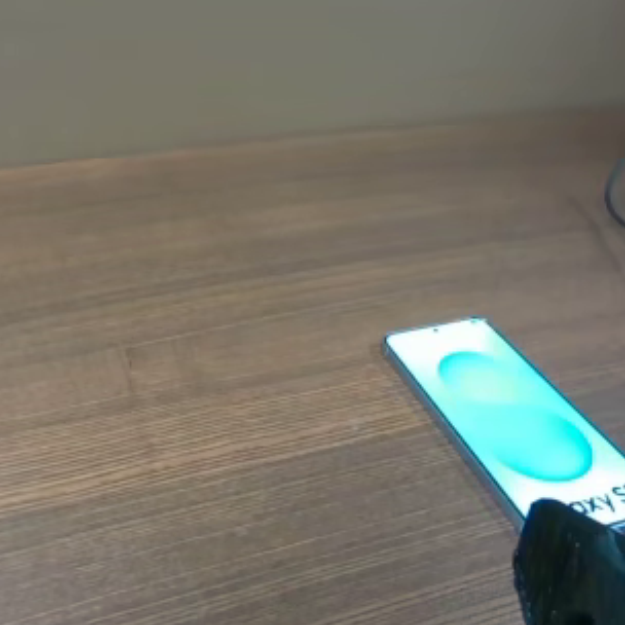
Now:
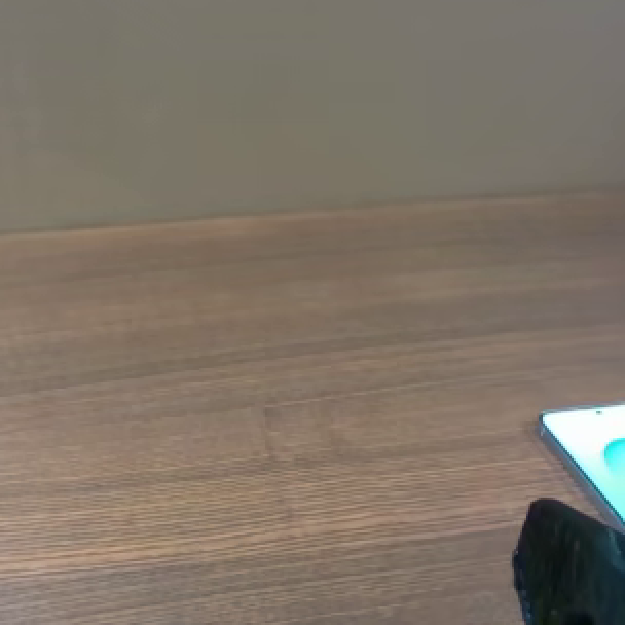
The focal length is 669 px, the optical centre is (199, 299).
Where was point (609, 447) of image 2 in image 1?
[443, 361]
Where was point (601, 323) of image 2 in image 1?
[441, 249]
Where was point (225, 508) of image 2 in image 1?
[88, 449]
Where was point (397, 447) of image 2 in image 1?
[254, 376]
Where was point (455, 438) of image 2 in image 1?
[308, 364]
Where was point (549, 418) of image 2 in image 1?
[393, 339]
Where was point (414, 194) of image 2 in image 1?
[275, 130]
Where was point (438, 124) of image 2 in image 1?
[295, 60]
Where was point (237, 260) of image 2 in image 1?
[100, 202]
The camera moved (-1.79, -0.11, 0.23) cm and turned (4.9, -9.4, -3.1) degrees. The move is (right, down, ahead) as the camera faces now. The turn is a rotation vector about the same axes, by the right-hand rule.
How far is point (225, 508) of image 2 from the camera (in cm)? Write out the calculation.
Match in image 1: (88, 449)
Lens distortion: small
With the camera's turn undone = (88, 449) rotated by (-4.9, 9.4, 3.1) degrees = (188, 504)
Shift in x = 188 - 225 = -37 px
Pixels from centre = 188 - 199 = -11 px
Depth = (focal length * move right - pixels from centre * move ahead) / shift = (669 * (-1.79) - (-11) * 0.23) / (-37) = (-1197.51 - (-2.53)) / (-37) = -1194.98 / (-37) = 32.3 cm
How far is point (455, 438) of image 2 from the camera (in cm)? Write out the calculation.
Match in image 1: (308, 364)
Lens distortion: small
With the camera's turn undone = (308, 364) rotated by (-4.9, 9.4, 3.1) degrees = (421, 436)
Shift in x = 421 - 455 = -34 px
Pixels from centre = 421 - 199 = 222 px
Depth = (focal length * move right - pixels from centre * move ahead) / shift = (669 * (-1.79) - 222 * 0.23) / (-34) = (-1197.51 - 51.06) / (-34) = -1248.57 / (-34) = 36.7 cm
